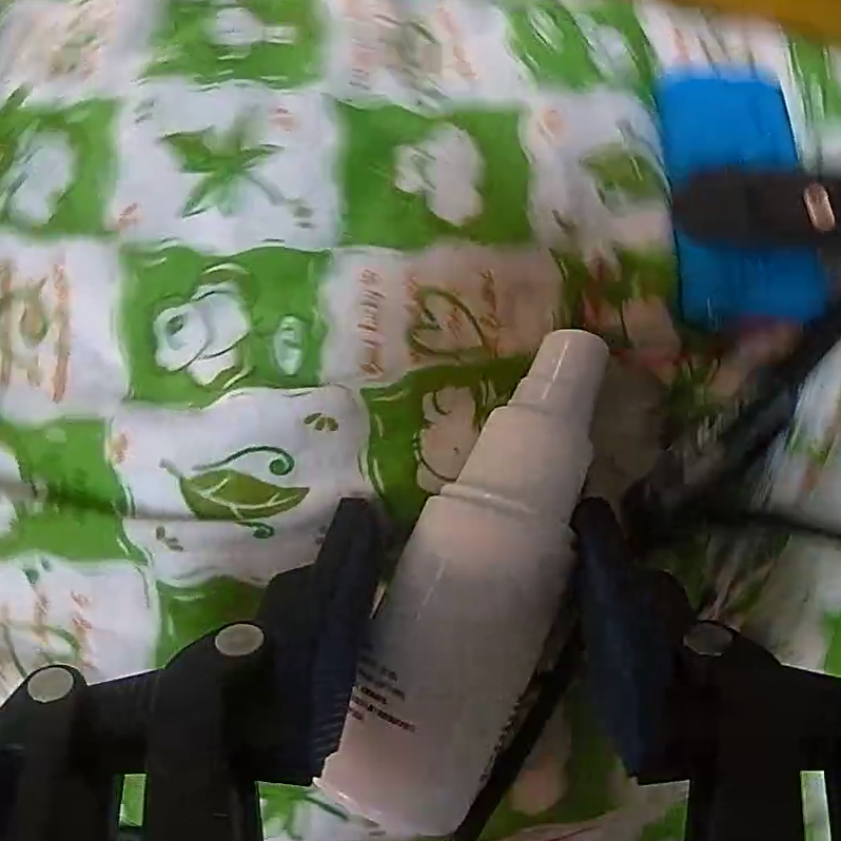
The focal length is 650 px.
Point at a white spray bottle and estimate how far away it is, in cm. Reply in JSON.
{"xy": [460, 630], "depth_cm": 9.1}
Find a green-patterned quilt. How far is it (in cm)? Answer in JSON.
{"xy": [84, 288], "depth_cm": 11.5}
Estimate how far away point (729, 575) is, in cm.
12.5
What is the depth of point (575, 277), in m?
0.141
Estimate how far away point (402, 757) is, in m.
0.087
